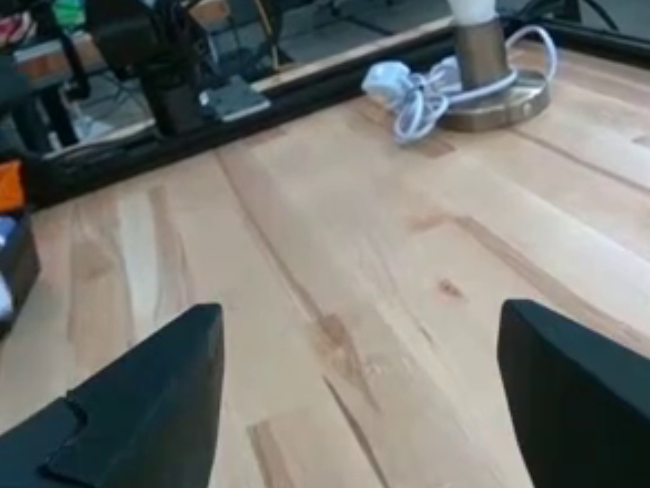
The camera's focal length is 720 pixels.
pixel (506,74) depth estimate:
59.8 centimetres
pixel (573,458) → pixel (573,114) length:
52.0 centimetres
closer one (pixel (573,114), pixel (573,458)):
Pixel (573,458)
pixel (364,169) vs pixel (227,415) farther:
Pixel (364,169)
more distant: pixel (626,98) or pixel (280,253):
Pixel (626,98)
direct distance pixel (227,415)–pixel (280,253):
15.3 centimetres
